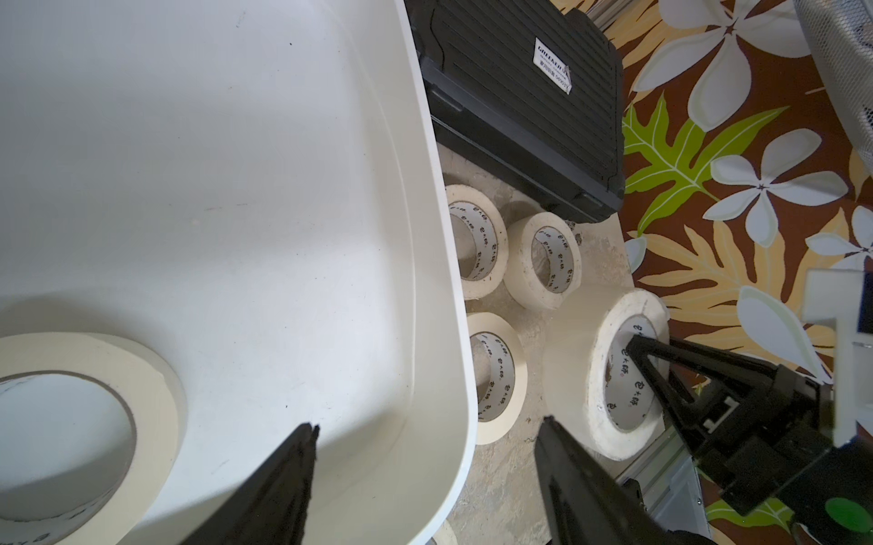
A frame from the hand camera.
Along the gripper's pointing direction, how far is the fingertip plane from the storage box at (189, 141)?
18.7cm
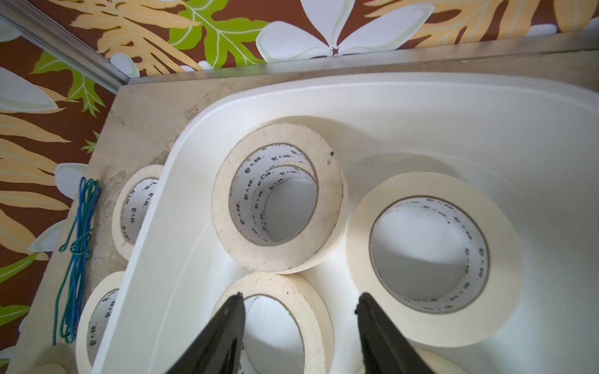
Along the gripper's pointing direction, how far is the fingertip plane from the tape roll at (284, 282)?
6.8cm
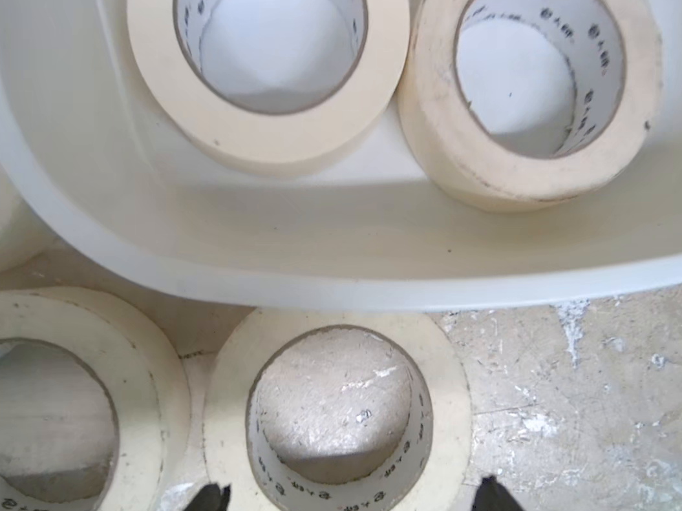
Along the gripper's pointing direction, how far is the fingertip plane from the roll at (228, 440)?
6.9cm
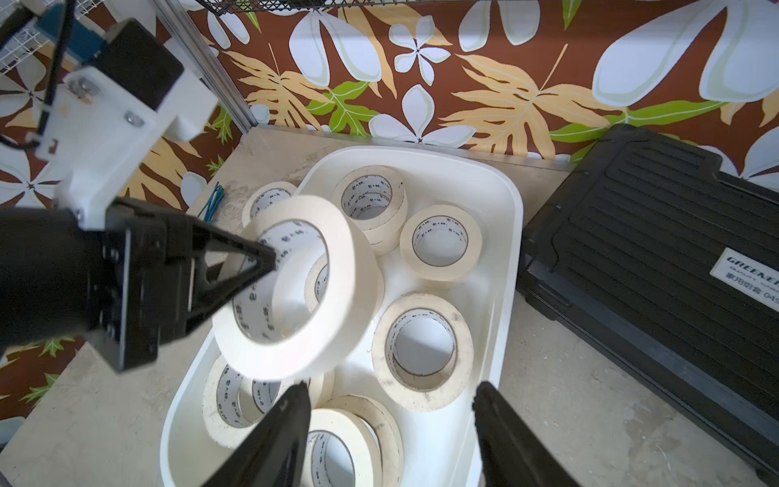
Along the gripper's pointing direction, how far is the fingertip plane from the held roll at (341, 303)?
6.5cm
